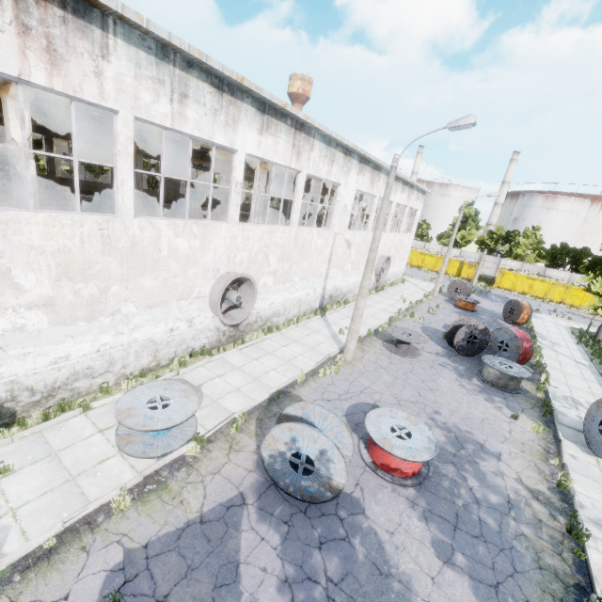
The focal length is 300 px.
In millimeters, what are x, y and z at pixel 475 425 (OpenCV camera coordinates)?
(6440, 4600, 11109)

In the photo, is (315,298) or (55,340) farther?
(315,298)

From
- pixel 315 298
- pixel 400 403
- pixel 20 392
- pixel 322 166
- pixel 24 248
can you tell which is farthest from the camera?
pixel 315 298

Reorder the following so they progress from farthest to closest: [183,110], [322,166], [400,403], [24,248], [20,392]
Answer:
[322,166], [400,403], [183,110], [20,392], [24,248]

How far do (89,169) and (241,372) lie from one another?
3082cm

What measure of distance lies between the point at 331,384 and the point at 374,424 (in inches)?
134

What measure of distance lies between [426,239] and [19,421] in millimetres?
66734

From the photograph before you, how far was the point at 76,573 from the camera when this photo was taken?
17.0ft

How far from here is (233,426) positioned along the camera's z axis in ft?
28.7

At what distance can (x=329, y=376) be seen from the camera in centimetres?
1260

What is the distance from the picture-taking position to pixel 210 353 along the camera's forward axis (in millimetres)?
12453

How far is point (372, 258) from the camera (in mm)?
12766

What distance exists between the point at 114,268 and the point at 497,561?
469 inches

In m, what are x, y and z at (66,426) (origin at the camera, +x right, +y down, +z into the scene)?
(-6.24, 3.34, 8.01)

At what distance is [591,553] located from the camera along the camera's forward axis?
281 inches

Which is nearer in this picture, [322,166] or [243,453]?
[243,453]

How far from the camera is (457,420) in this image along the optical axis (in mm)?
11195

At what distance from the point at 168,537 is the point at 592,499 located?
37.5ft

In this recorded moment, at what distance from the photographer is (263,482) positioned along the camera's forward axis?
7.45m

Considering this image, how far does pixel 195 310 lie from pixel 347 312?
1185 cm

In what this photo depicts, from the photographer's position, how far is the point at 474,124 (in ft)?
33.4

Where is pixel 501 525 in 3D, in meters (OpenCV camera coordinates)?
(4.96, 5.54, 7.43)
